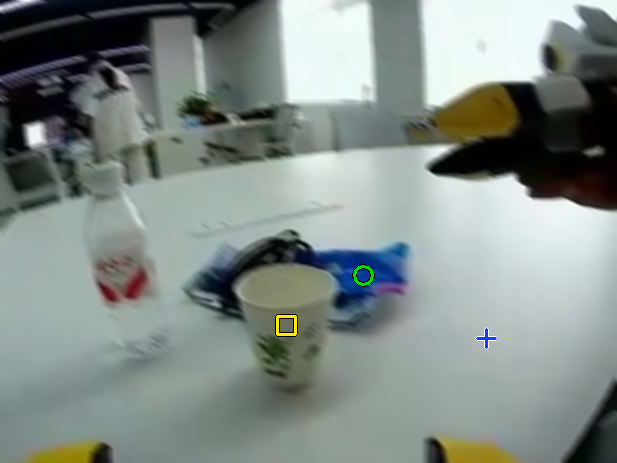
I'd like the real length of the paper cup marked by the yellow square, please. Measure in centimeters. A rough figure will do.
10 centimetres
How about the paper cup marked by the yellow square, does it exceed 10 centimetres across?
no
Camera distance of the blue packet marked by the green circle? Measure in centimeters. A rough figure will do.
39 centimetres
